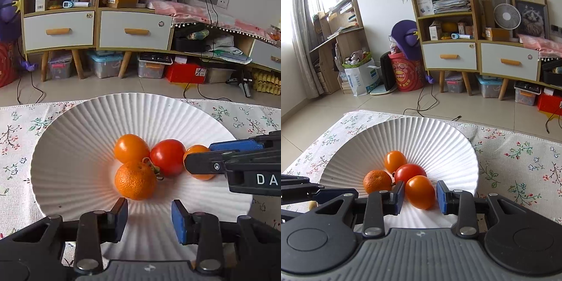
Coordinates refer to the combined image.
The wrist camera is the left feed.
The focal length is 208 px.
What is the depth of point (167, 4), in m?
0.868
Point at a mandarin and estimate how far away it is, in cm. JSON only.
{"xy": [135, 180], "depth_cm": 17.0}
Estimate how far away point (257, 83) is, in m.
1.269
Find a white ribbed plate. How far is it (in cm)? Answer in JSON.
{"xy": [77, 144], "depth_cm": 20.7}
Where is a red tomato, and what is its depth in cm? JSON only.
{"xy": [168, 156], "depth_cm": 19.8}
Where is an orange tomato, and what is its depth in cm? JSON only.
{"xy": [131, 148], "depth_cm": 20.3}
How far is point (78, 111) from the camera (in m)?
0.224
